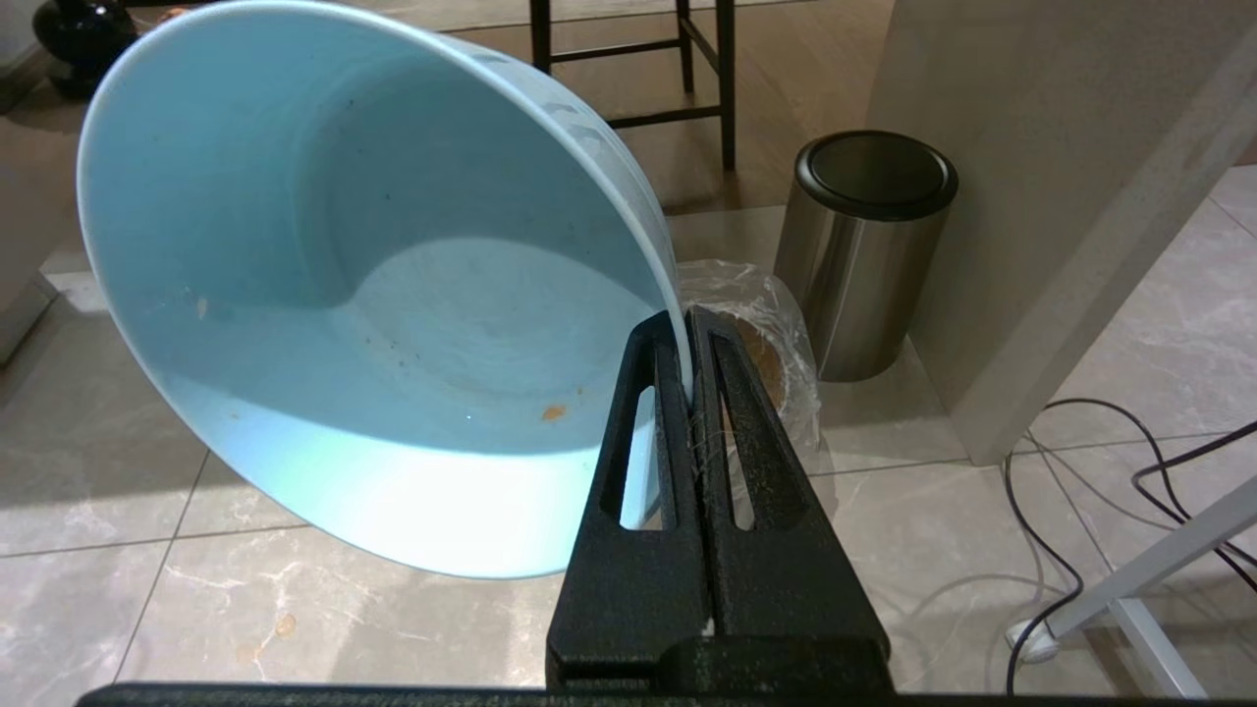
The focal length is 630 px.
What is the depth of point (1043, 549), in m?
0.789
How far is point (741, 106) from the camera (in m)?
1.594
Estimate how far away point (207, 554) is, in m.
0.836
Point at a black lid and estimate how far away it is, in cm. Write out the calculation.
Location: (870, 173)
Edges: (796, 175), (956, 175)
Apparent size = 956 - 796 = 160 px
True size: about 19.8 cm
Depth = focal length * true size / apparent size = 630 * 19.8 / 160 = 78.0 cm
